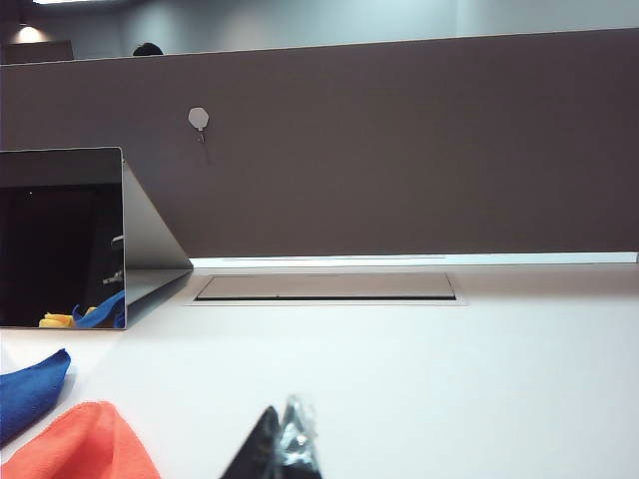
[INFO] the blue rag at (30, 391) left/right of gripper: Left.
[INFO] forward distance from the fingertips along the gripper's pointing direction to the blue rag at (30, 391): 21.8 cm.
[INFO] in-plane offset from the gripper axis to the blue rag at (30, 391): Left 26.9 cm / down 26.1 cm.
